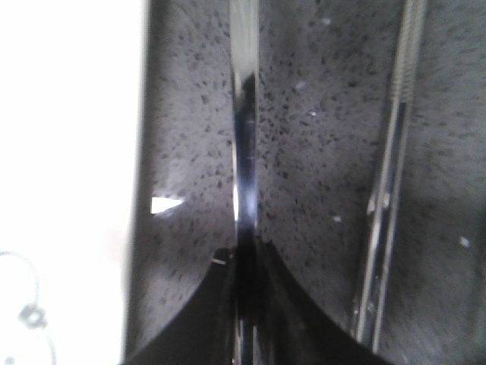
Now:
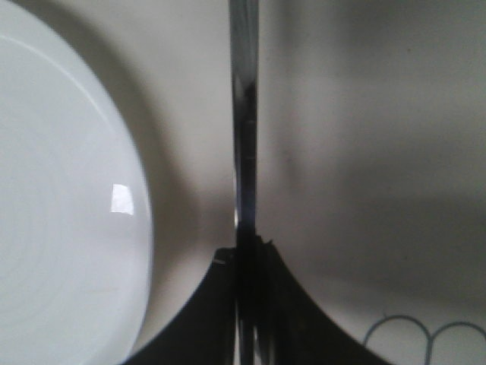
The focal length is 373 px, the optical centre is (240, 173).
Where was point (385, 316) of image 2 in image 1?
out of view
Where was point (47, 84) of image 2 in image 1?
out of view
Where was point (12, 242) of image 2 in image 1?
out of view
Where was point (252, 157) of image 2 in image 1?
moved
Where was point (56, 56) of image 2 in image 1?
out of view
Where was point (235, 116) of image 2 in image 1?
moved
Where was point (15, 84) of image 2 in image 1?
out of view
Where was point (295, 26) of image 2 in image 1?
out of view
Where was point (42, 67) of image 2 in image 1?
out of view
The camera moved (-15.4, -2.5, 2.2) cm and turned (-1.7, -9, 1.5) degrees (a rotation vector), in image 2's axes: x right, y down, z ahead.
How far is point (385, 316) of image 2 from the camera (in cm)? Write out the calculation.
Same point in image 1: out of view, so can't triangulate
Depth by eye ≈ 14.6 cm
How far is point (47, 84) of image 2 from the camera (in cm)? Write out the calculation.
Same point in image 1: out of view, so can't triangulate
Depth by eye ≈ 14.7 cm
